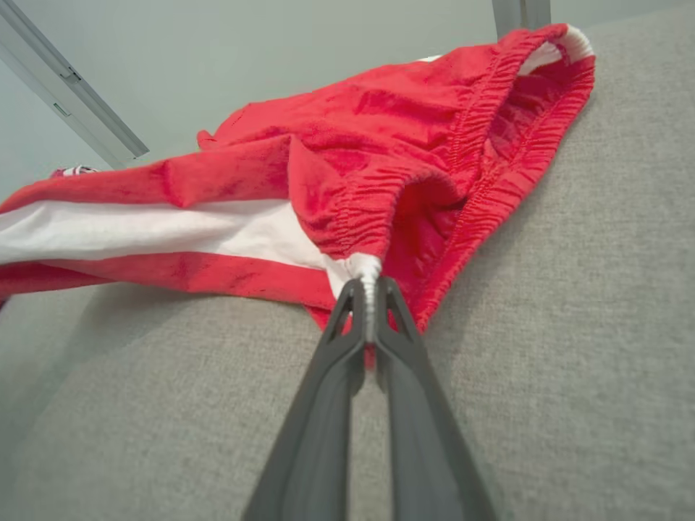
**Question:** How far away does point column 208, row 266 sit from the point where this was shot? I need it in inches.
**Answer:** 7.5 inches

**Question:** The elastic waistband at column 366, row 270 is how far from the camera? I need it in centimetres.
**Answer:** 10.5 centimetres

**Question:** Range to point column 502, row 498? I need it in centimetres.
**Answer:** 9.5 centimetres

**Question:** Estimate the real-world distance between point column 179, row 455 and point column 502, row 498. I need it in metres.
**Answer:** 0.129 metres

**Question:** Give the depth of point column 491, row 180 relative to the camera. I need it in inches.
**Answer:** 6.0 inches

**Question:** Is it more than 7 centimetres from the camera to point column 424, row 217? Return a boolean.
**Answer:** true

